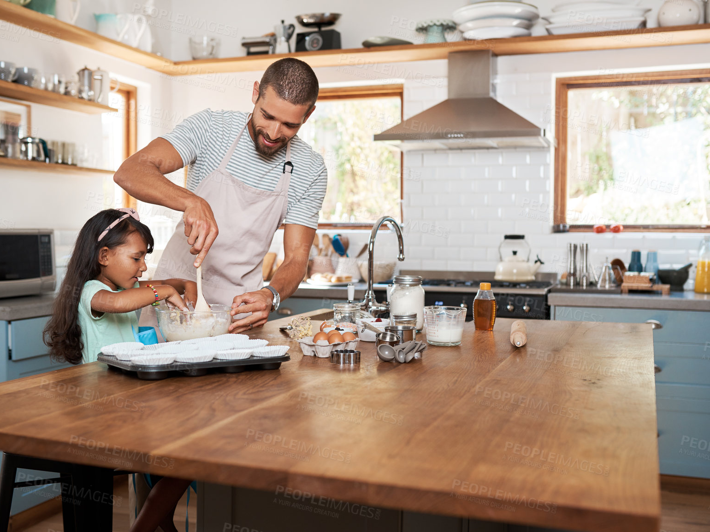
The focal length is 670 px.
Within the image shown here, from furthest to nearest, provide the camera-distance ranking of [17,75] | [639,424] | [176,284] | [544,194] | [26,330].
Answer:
[544,194], [17,75], [26,330], [176,284], [639,424]

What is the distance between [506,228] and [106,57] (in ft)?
9.07

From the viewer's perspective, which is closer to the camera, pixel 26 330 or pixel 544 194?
pixel 26 330

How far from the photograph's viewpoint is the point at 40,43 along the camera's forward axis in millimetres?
3708

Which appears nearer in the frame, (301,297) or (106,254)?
(106,254)

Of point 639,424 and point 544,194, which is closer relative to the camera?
point 639,424

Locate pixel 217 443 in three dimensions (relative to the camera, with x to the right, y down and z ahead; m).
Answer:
(-0.19, 0.25, 0.93)

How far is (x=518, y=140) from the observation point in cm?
395

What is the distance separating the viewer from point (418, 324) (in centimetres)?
209

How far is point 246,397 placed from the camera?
119 cm

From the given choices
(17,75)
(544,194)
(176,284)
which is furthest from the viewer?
(544,194)

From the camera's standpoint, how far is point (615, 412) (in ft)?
3.71

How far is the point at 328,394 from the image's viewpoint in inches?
48.0

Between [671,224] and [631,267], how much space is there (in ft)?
1.52

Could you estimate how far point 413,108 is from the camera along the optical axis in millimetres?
4424

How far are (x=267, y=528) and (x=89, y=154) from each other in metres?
3.31

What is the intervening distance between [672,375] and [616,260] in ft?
2.73

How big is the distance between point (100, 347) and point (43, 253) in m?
1.61

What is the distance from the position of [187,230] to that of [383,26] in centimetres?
313

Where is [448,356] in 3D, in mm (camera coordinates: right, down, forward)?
(235, 226, 1682)

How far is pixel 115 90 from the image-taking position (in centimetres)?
437

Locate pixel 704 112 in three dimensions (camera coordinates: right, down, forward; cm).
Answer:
(210, -92, 405)

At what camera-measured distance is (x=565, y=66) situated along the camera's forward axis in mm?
4171
